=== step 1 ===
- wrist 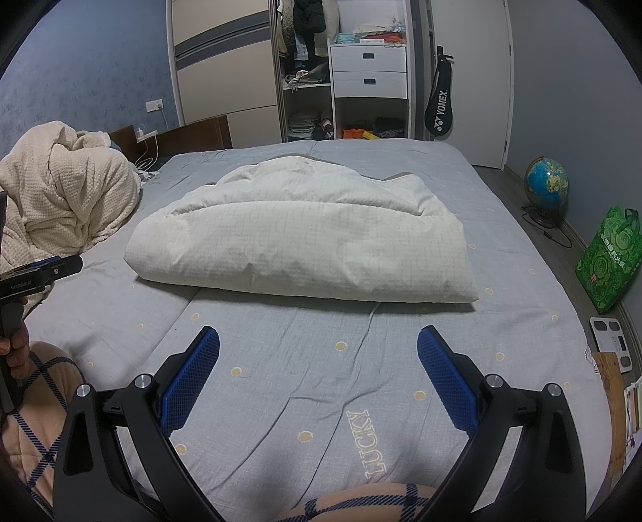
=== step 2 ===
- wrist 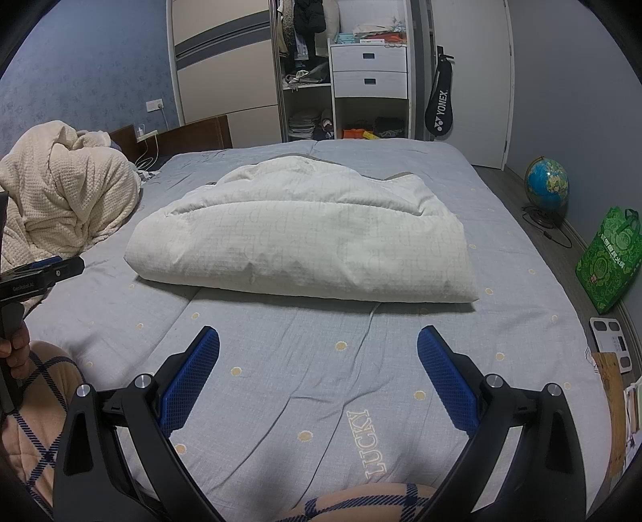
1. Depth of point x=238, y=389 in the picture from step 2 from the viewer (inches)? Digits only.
9.2
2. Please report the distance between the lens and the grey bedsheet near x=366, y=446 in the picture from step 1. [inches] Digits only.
7.0
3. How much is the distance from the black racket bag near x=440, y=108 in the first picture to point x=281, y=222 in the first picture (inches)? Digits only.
80.2
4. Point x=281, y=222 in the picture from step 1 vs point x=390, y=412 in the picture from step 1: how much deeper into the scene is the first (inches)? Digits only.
3.9
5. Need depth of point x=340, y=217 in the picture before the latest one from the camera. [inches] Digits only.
12.0
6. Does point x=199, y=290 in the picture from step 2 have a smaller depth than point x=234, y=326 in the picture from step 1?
No.
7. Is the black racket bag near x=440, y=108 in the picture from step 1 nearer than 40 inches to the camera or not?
No.
